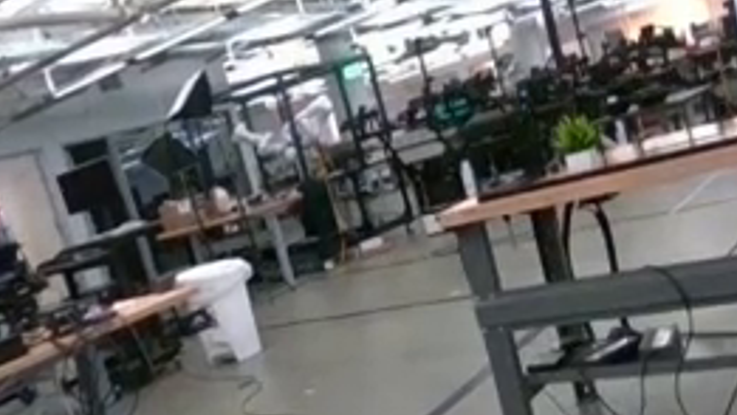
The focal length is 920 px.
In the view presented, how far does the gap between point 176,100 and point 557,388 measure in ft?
9.186

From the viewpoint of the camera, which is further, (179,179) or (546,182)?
(179,179)

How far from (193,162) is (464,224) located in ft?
9.408

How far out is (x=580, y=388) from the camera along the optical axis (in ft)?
10.833

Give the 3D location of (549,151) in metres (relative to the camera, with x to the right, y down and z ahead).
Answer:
(0.459, -0.141, 2.567)

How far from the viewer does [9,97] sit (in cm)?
480.4

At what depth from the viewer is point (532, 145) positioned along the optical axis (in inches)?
102.44

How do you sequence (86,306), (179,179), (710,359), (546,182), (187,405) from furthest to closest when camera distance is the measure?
1. (179,179)
2. (187,405)
3. (86,306)
4. (710,359)
5. (546,182)

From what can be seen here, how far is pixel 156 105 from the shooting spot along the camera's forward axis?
511.8 cm

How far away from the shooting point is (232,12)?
509.3cm

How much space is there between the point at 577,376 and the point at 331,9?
9.786ft

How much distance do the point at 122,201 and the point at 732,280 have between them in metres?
3.316

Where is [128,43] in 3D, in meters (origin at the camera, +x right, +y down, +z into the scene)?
(-1.316, -0.897, 4.980)

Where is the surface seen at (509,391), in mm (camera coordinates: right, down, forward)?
(420, 563, 2862)

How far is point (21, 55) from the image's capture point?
478.4 centimetres

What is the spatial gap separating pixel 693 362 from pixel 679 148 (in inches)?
28.49

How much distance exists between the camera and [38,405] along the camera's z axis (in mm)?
4405

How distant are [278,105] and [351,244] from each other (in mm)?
912

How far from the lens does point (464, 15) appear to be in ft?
17.505

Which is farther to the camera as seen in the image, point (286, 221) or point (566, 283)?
point (286, 221)

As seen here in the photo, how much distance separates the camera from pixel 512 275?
119.04 inches

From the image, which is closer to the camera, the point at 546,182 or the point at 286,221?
the point at 546,182

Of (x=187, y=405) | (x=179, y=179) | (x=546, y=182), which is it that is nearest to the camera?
(x=546, y=182)
